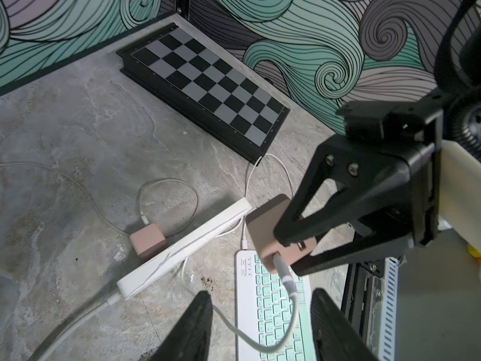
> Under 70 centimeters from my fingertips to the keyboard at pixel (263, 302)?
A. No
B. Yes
B
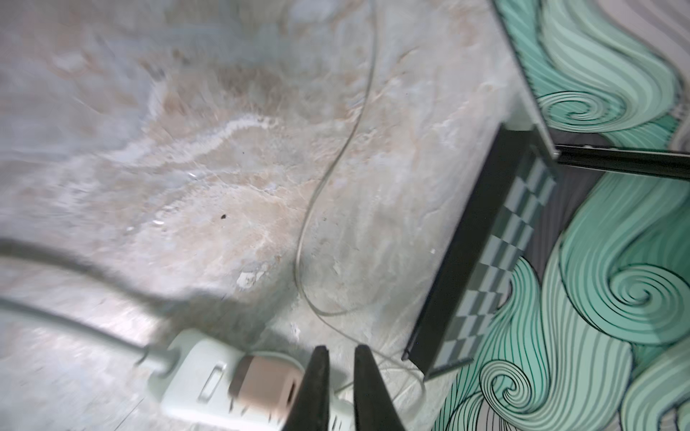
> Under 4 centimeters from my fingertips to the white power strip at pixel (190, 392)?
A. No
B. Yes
A
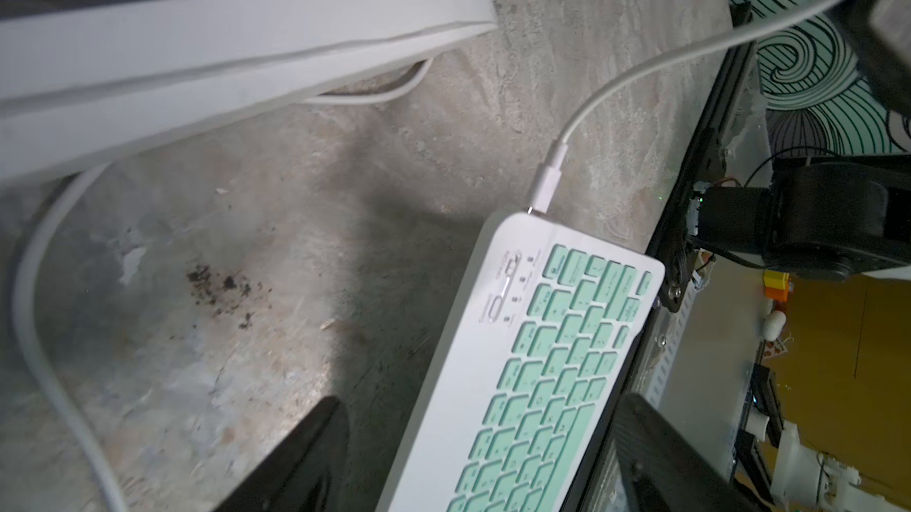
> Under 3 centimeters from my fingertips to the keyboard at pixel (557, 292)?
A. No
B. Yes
A
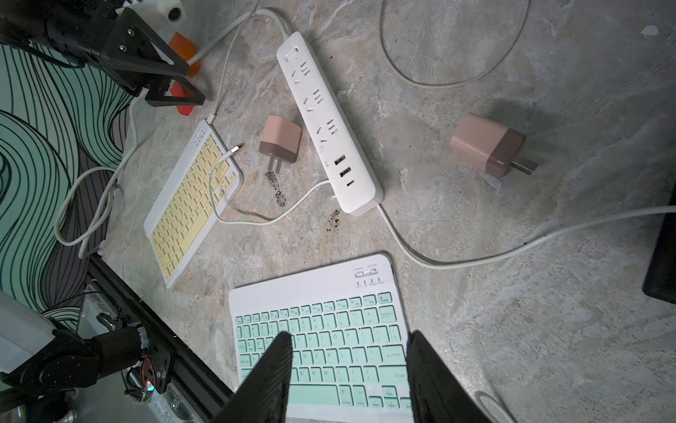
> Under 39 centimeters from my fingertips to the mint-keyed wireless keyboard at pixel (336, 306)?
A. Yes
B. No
A
